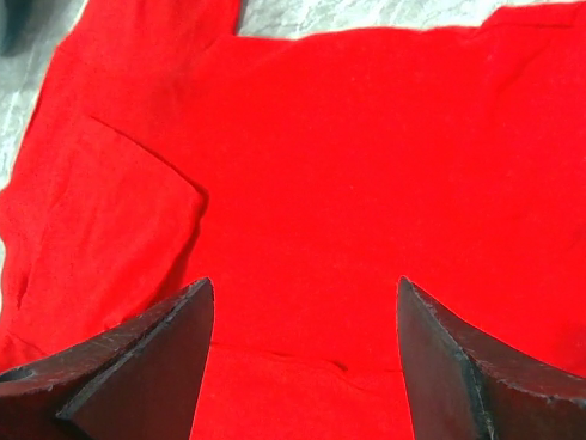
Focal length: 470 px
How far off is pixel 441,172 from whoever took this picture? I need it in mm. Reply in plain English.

Pixel 441,172 has a depth from the camera of 232 mm.

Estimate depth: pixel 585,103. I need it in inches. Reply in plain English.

Pixel 585,103 is at a depth of 7.8 in.

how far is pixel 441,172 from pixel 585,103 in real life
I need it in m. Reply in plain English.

The distance separating pixel 585,103 and pixel 441,172 is roughly 0.069 m.

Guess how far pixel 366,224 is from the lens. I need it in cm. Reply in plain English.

The depth of pixel 366,224 is 25.4 cm.

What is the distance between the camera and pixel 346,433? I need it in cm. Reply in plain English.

In camera coordinates, pixel 346,433 has a depth of 25.4 cm.

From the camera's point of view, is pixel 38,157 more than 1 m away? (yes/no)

No.

